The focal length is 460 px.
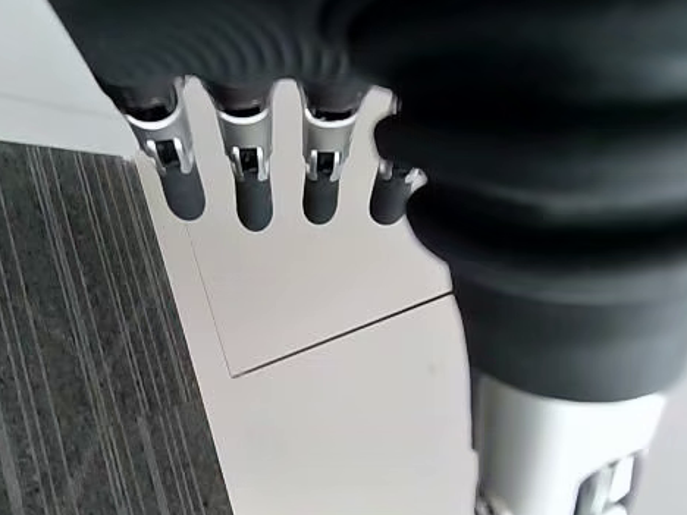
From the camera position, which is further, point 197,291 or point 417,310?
point 197,291

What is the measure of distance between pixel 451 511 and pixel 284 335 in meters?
0.279

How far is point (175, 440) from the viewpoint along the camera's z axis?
24.60 inches

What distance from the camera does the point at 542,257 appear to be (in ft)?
0.187

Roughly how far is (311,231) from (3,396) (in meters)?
0.417

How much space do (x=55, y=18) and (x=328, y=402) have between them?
1.746ft

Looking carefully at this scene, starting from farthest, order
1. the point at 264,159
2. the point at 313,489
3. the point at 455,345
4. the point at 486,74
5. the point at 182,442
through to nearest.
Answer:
the point at 182,442
the point at 313,489
the point at 455,345
the point at 264,159
the point at 486,74

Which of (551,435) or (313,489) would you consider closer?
(551,435)

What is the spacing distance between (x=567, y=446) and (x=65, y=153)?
2.633 feet

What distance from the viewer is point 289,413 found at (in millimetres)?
573

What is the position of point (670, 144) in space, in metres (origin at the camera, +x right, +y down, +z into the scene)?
(0.032, -0.011, 0.049)

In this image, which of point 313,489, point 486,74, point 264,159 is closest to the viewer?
point 486,74

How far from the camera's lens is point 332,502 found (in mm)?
528

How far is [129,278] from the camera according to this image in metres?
0.685

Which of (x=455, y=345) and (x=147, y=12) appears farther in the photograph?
(x=455, y=345)

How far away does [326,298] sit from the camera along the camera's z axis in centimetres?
52.5

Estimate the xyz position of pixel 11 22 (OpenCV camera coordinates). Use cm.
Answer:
(-36.0, -25.2, 50.7)

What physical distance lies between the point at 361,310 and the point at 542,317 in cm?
43.2

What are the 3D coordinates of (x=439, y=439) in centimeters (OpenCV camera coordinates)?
(9.2, 17.7, 43.2)

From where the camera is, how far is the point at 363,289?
19.29 inches

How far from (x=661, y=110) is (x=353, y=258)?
45.1 centimetres

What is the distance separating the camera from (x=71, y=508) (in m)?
0.505

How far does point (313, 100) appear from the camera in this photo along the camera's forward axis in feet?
0.436
